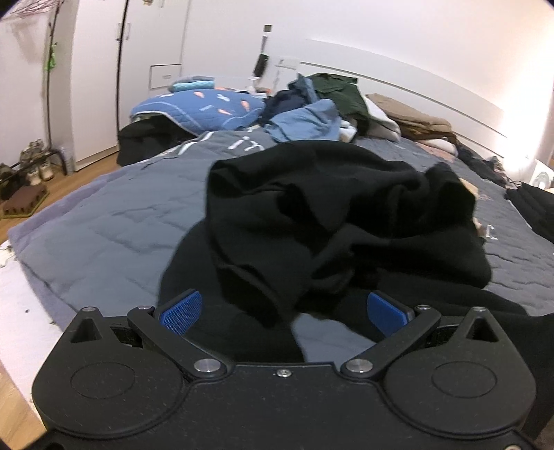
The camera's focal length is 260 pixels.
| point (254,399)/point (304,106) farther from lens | Point (304,106). |
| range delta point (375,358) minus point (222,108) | -79.5 centimeters. |
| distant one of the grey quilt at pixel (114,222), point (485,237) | Point (485,237). |
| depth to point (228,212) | 26.0 centimeters. |
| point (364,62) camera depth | 146.7 centimeters. |
